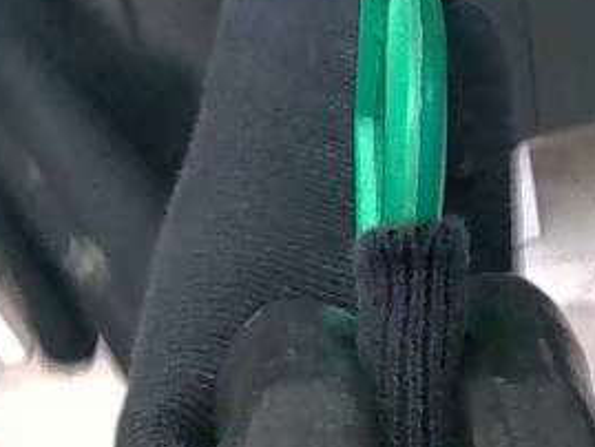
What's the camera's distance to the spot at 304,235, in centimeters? 11.4 centimeters
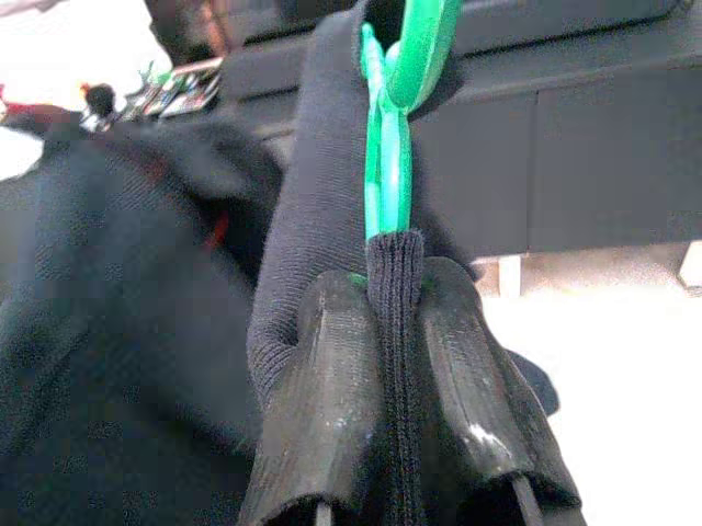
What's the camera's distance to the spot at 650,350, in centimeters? 93.8 centimeters
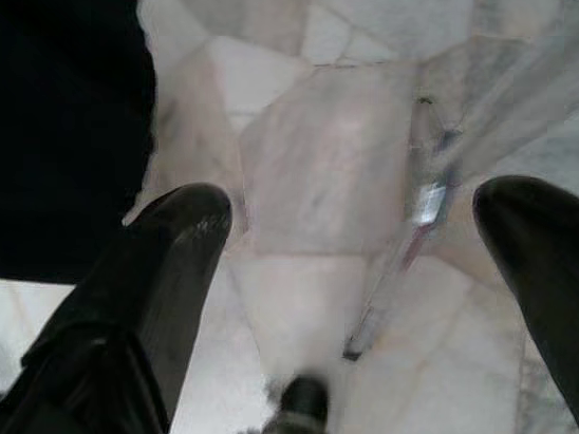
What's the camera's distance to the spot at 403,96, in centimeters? 71.7 centimeters
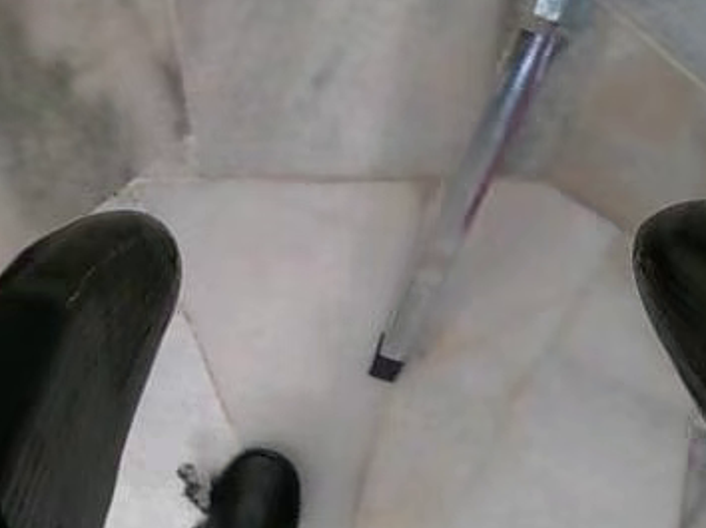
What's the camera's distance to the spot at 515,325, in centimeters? 66.3 centimeters
